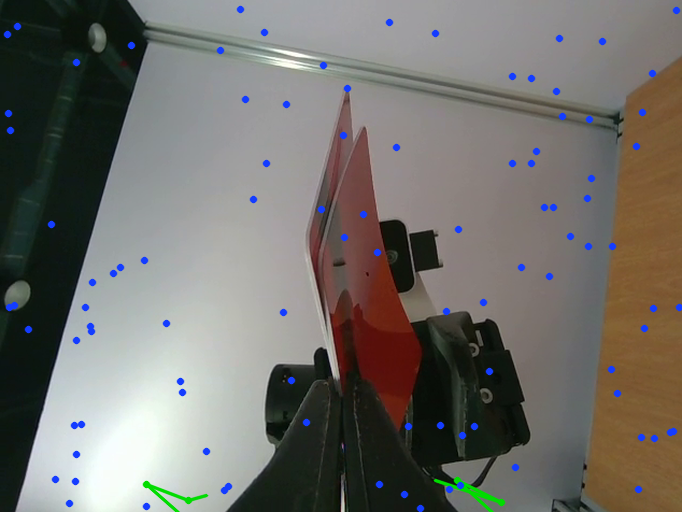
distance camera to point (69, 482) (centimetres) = 71.5
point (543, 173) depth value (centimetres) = 82.5
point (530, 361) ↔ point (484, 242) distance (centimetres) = 23.5
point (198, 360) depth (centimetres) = 75.0
